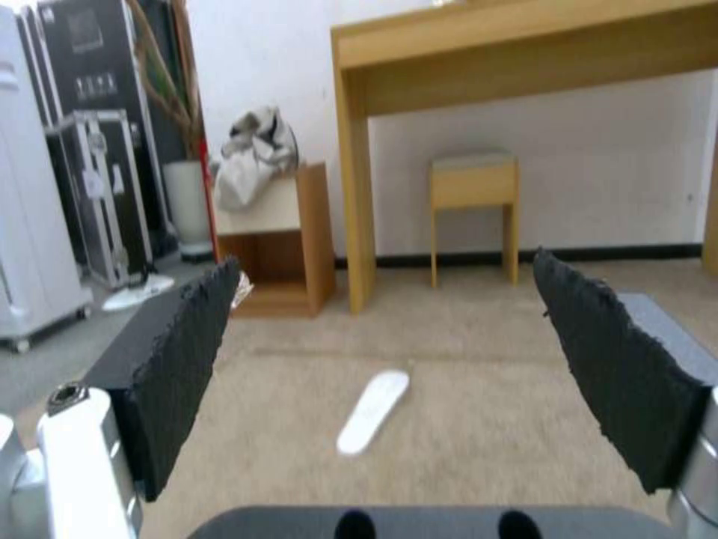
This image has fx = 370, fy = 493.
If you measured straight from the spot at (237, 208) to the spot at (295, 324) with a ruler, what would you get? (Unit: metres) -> 0.39 metres.
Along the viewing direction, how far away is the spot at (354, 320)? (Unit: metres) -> 1.37 metres.
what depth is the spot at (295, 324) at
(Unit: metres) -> 1.41 metres.
